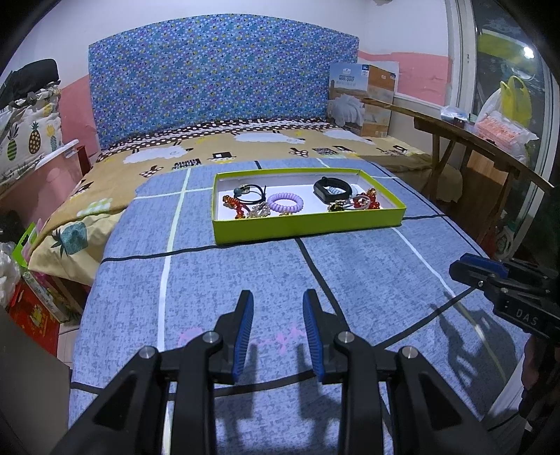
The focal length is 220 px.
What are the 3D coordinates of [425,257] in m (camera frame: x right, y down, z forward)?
(0.202, 0.023, 0.243)

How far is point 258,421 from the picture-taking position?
10.6 cm

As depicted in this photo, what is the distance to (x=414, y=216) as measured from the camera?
325mm

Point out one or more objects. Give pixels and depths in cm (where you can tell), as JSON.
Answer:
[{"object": "shallow lime-green tray", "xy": [305, 225], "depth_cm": 25.8}, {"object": "cardboard box", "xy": [362, 94]}, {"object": "purple coil hair tie", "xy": [285, 202]}, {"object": "wooden bench", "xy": [473, 139]}, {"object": "black wristband", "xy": [331, 188]}]

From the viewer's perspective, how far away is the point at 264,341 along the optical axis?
159 millimetres

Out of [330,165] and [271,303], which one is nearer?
[271,303]

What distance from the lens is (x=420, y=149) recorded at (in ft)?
3.625

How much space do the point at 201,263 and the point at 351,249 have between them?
0.174m

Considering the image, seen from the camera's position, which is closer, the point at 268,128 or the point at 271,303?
the point at 271,303

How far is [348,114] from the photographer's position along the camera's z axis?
1231mm

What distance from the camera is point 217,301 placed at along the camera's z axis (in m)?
0.188

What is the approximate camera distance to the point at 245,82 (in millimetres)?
1123

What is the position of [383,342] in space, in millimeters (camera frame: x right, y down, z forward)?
(91, 88, 155)

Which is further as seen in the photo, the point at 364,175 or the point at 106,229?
the point at 106,229

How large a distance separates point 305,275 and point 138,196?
335mm

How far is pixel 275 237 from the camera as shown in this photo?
25.9cm

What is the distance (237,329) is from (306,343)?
9.6 centimetres

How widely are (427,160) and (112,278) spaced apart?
123.5cm
